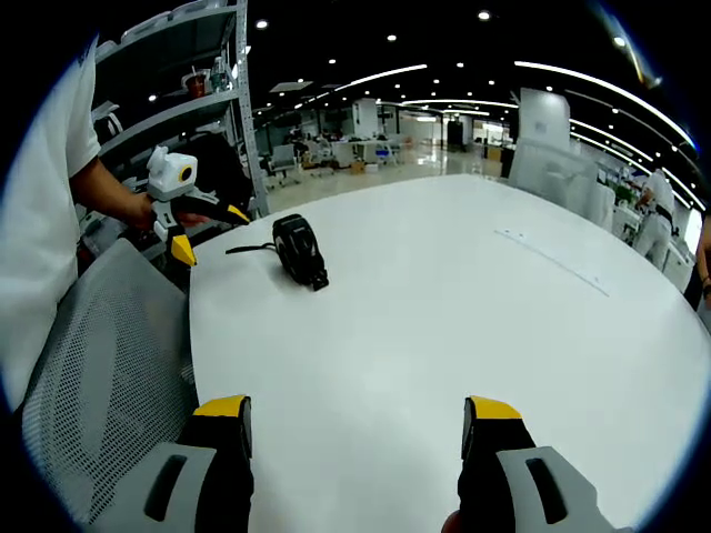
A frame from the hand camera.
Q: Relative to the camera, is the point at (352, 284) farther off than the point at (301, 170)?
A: no
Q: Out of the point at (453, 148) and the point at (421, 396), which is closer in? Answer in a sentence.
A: In the depth comparison of the point at (453, 148) and the point at (421, 396), the closer one is the point at (421, 396).
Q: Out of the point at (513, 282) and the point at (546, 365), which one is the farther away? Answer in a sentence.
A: In terms of distance to the camera, between the point at (513, 282) and the point at (546, 365) the larger belongs to the point at (513, 282).
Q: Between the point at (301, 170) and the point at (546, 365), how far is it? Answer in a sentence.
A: The distance from the point at (546, 365) to the point at (301, 170) is 557.0 cm.
